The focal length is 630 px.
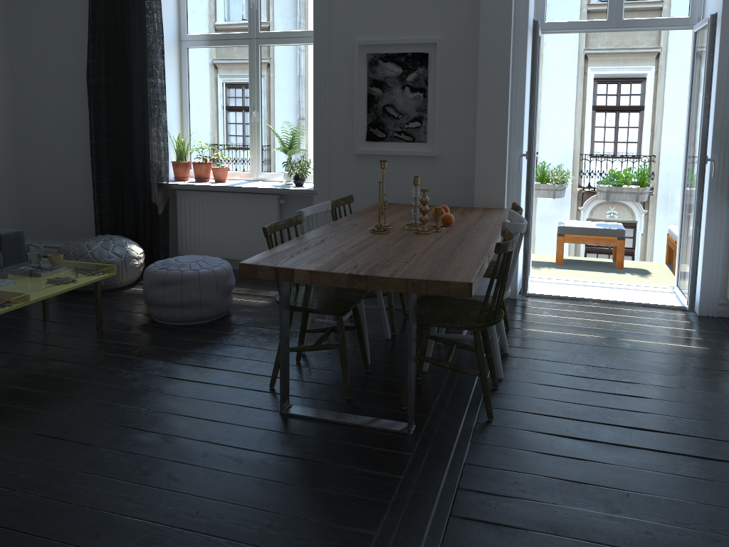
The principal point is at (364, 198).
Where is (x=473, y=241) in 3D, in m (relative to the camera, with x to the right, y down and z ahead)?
(0.57, 0.23, 3.28)

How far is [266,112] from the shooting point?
5.78 metres

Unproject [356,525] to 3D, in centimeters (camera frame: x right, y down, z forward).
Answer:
(-3, 109, 209)

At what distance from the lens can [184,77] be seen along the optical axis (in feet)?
19.6

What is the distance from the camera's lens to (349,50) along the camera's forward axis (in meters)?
4.97

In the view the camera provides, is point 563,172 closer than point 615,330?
No

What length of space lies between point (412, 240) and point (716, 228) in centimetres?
239

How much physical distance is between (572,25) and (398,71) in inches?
55.5

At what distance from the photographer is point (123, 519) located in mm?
2106

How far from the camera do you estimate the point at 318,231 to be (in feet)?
11.5

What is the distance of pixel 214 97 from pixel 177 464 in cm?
407

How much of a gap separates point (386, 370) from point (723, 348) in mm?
2079

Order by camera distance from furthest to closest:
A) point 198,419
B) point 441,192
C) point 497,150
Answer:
point 441,192 → point 497,150 → point 198,419

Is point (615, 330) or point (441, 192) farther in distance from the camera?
point (441, 192)

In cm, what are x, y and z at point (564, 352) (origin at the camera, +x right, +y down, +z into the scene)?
(117, 90, 367)

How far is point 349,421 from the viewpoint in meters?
2.78

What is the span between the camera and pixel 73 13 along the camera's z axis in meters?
5.71

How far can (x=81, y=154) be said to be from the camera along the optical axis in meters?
5.86

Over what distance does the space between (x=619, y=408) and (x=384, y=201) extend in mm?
1618

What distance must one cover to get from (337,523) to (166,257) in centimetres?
387

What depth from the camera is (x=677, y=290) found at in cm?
475

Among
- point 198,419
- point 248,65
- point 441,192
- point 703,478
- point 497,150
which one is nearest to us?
point 703,478

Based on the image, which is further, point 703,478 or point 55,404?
point 55,404
